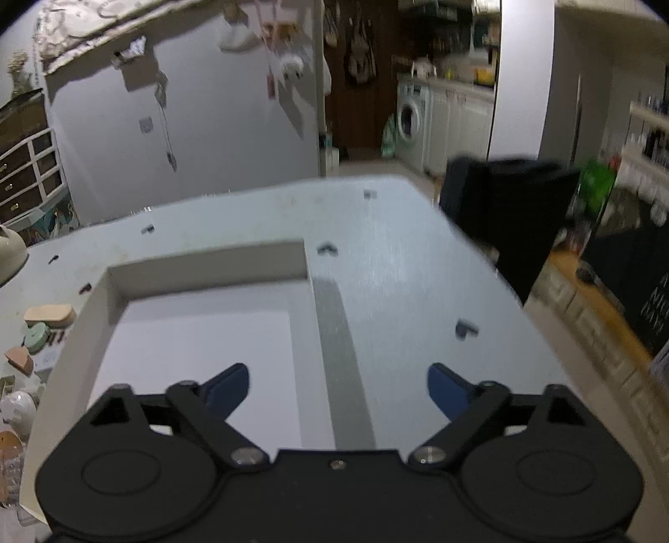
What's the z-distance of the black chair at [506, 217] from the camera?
Maybe 53.4 cm.
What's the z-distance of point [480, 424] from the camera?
Maybe 6.4 cm.
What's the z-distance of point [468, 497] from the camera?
Maybe 4.2 cm.
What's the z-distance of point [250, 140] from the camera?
Maybe 104.2 cm.
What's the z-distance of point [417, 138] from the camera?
Maybe 247.0 cm.
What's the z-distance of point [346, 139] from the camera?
Maybe 302.5 cm.
